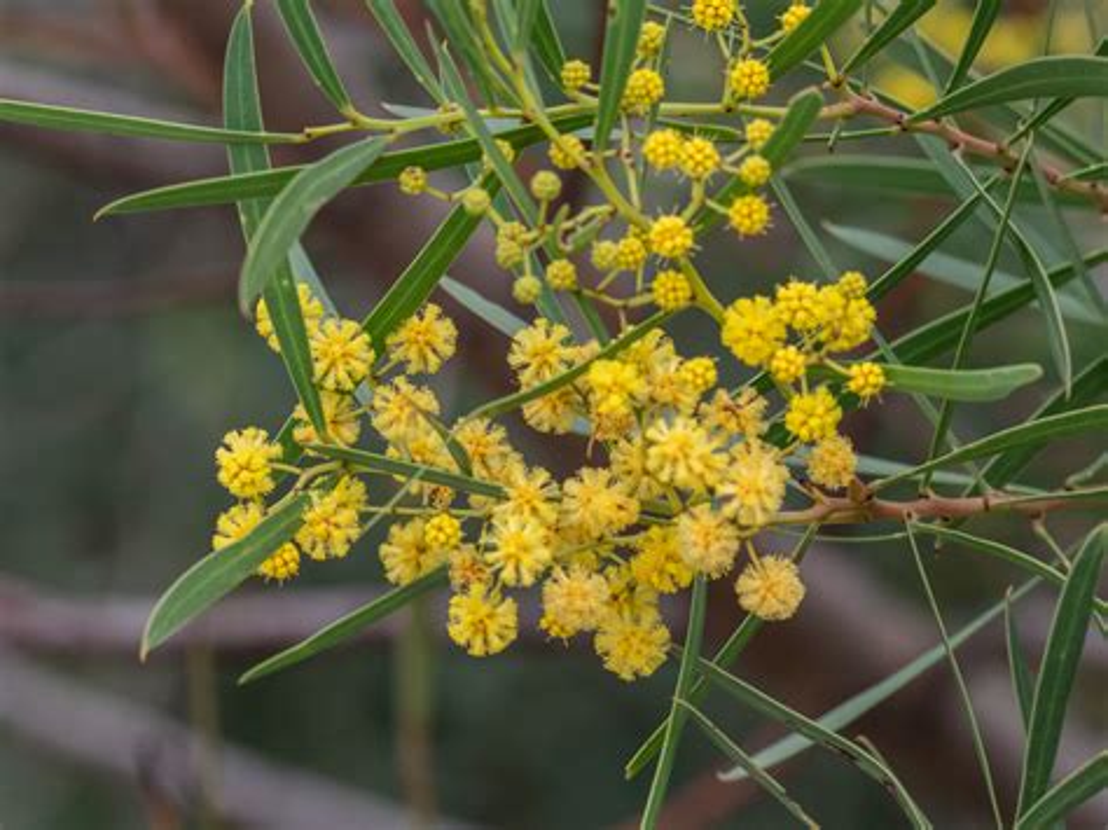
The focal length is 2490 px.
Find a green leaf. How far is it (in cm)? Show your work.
Position in the image: (284, 174)
Edge pixels: (97, 216), (587, 122)
Apparent size = √((587 − 97)² + (216 − 122)²) = 499 px
Physical size ≈ 6.8 cm
Distance from the camera = focal length × physical size / apparent size = 2490 × 6.8 / 499 = 33.9 cm
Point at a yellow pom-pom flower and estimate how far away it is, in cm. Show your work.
Position in the image: (333, 520)
Edge pixels: (312, 557), (356, 480)
Apparent size = √((356 − 312)² + (557 − 480)²) = 89 px
Physical size ≈ 1.2 cm
Distance from the camera = focal length × physical size / apparent size = 2490 × 1.2 / 89 = 33.6 cm
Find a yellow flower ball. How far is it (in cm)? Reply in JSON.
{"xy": [770, 588], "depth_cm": 33.9}
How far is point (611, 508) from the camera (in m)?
0.328
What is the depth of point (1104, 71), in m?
0.341
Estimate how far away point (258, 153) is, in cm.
34.9
